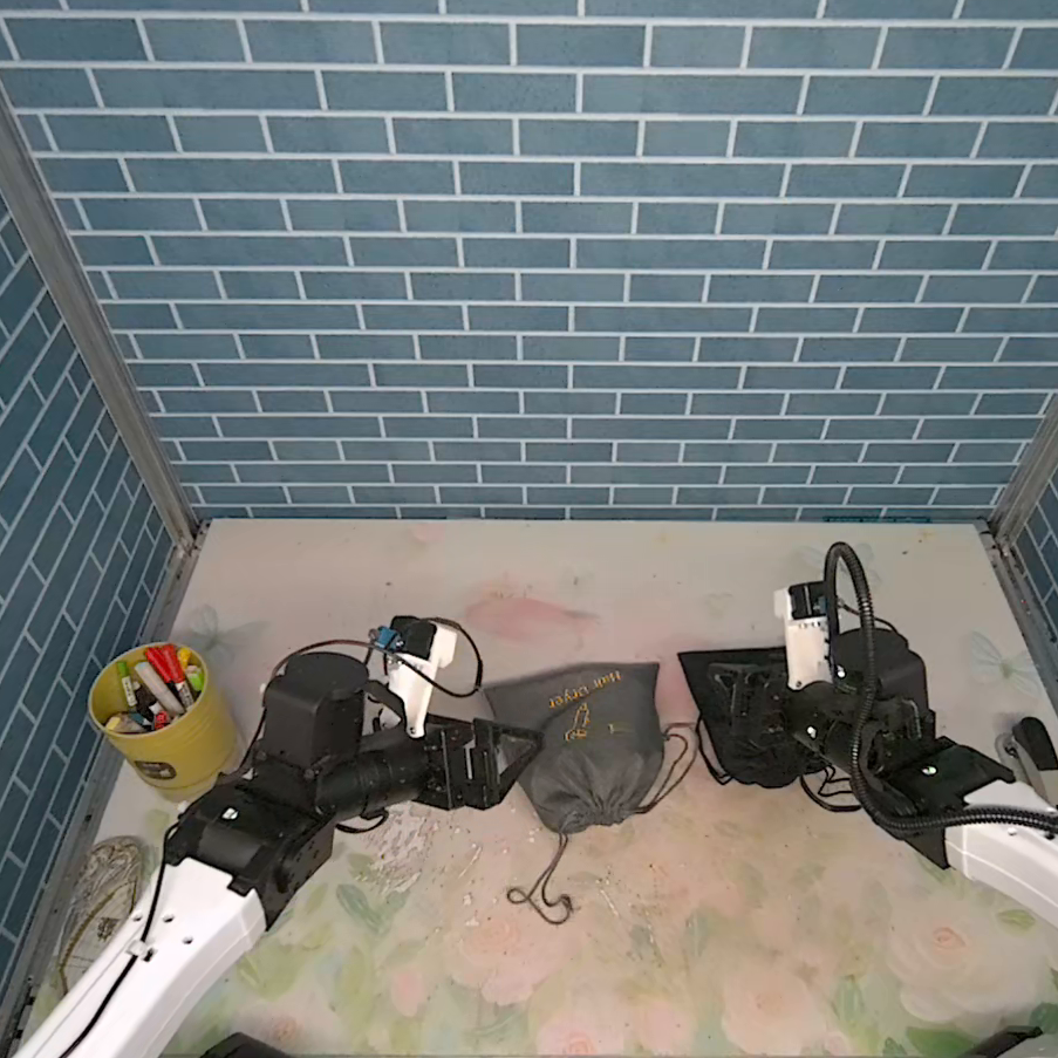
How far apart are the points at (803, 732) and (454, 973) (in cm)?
41.9
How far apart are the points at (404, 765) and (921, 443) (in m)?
0.861
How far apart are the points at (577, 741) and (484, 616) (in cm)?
27.2
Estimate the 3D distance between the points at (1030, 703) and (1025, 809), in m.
0.557
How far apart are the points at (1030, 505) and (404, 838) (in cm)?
97.4
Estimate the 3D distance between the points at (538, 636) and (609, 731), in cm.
21.8
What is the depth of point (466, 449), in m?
1.163
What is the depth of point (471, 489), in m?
1.226
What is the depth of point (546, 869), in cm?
91.3
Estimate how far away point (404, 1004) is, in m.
0.831
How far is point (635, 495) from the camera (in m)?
1.244
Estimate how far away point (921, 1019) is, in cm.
82.8
